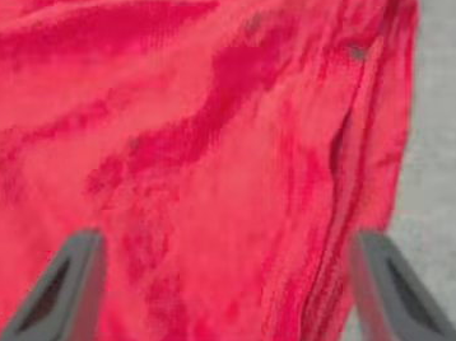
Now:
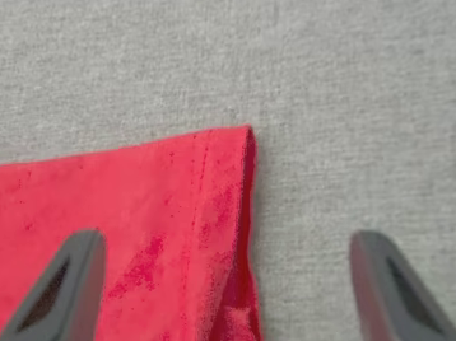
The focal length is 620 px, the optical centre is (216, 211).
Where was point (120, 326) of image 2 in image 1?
out of view
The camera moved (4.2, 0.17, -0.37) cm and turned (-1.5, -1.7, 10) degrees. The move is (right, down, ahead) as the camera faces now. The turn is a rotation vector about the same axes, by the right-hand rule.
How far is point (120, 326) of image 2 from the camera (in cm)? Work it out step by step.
Same point in image 1: out of view, so can't triangulate
Estimated depth: about 17.5 cm
